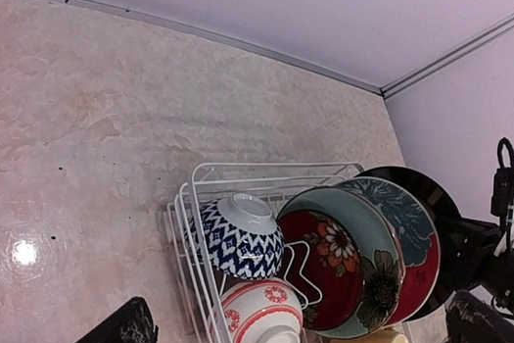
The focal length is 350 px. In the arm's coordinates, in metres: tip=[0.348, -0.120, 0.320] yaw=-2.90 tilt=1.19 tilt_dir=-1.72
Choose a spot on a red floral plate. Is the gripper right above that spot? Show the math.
Red floral plate: at (333, 268)
Where the gripper would land: (92, 318)
Offset right in the image ≈ 0.241 m
Offset up in the image ≈ 0.085 m
Image right, in the arm's axes = (cos(yaw), sin(yaw)) = (cos(-2.90), sin(-2.90)) = (-0.971, -0.239)
Image up, in the arm's axes = (-sin(yaw), cos(yaw)) = (0.239, -0.971)
Move = offset right * image right + offset up * image up = 0.241 * (-0.971, -0.239) + 0.085 * (0.239, -0.971) = (-0.214, -0.140) m
New position = tip + move = (0.348, -0.120) + (-0.214, -0.140) = (0.134, -0.260) m
Length of the move = sqrt((-0.214)^2 + (-0.140)^2) = 0.256 m
Lined up (within 0.02 m)? 0.256 >= 0.02, so no
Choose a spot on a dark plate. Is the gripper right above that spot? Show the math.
Dark plate: at (436, 198)
Where the gripper would land: (92, 318)
Offset right in the image ≈ 0.327 m
Offset up in the image ≈ 0.160 m
Image right, in the arm's axes = (cos(yaw), sin(yaw)) = (cos(-2.90), sin(-2.90)) = (-0.971, -0.239)
Image up, in the arm's axes = (-sin(yaw), cos(yaw)) = (0.239, -0.971)
Move = offset right * image right + offset up * image up = 0.327 * (-0.971, -0.239) + 0.160 * (0.239, -0.971) = (-0.279, -0.234) m
New position = tip + move = (0.348, -0.120) + (-0.279, -0.234) = (0.069, -0.354) m
Length of the move = sqrt((-0.279)^2 + (-0.234)^2) = 0.364 m
Lined up (within 0.02 m)? 0.364 >= 0.02, so no
